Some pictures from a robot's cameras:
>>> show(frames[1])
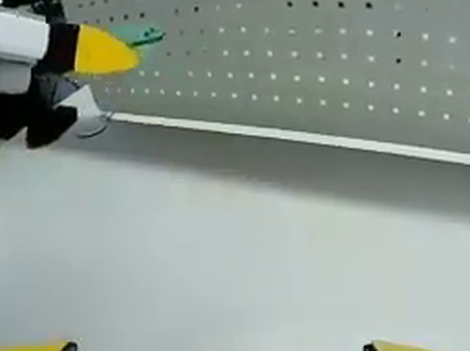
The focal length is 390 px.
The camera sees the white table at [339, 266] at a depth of 11.1 inches.
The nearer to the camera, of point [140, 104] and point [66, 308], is point [66, 308].
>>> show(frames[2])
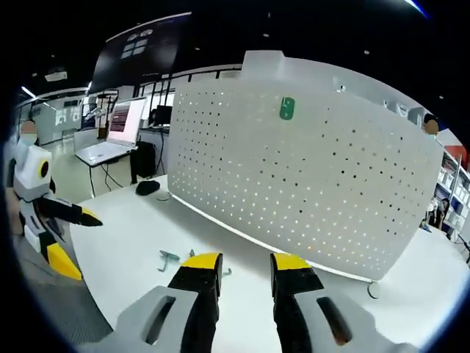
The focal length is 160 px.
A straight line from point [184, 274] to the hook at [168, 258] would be 10.1 inches long.
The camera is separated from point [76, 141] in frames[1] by 20.6 inches.
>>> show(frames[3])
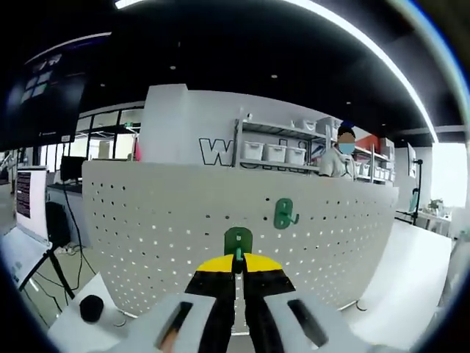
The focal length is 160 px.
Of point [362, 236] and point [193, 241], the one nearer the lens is point [193, 241].
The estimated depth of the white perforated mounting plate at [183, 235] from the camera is 7.8 inches.
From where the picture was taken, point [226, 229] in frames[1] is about 13.1 inches away.
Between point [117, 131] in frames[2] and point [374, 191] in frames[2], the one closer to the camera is point [374, 191] in frames[2].
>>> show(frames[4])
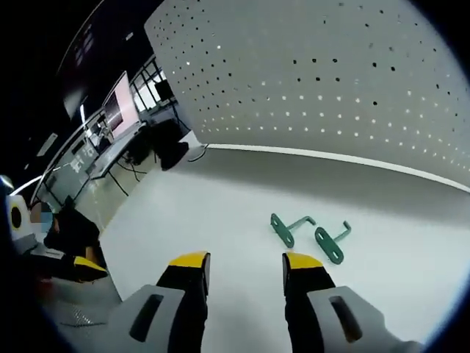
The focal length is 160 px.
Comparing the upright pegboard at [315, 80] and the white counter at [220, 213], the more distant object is the white counter.
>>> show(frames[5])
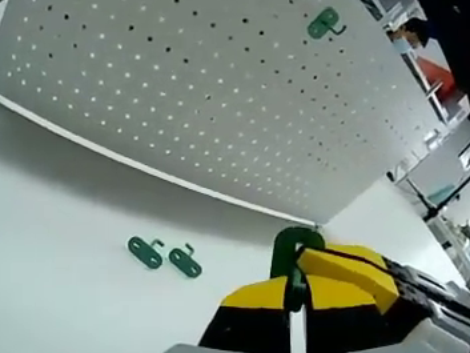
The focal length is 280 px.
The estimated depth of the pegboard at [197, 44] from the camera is 11.6 inches.
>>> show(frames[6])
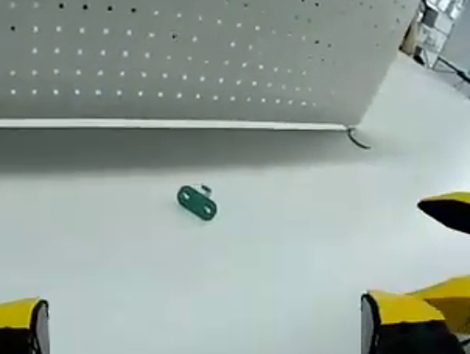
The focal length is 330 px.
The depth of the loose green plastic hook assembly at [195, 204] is 12.9 inches.
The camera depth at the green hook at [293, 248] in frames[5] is 5.2 inches.
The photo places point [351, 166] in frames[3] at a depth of 51.3 inches.
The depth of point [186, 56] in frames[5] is 11.9 inches.
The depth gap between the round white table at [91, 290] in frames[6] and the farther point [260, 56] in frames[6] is 6.7 inches.
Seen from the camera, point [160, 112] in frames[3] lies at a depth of 91.2 inches.
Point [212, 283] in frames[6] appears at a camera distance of 11.1 inches.
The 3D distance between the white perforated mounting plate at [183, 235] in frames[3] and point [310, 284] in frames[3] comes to 10.0 inches.
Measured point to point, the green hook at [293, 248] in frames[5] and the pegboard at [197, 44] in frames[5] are 10.0 inches apart.
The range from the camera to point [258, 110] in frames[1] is 16.9 inches.
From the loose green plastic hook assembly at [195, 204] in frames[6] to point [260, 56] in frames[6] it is 8.4 inches.
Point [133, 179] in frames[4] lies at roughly 92.3 inches from the camera.
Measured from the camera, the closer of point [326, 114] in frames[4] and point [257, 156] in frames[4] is point [326, 114] in frames[4].
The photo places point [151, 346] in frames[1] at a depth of 9.8 inches.
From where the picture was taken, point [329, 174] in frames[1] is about 14.6 inches away.
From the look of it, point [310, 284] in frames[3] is 9.0 inches from the camera.
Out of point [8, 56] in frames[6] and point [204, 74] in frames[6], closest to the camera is point [8, 56] in frames[6].
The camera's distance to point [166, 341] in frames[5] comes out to 10.1 inches.
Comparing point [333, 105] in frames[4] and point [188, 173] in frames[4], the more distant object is point [188, 173] in frames[4].
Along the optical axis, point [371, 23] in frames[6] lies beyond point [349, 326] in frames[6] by 6.0 inches.
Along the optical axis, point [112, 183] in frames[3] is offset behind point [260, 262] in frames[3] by 3.7 inches.
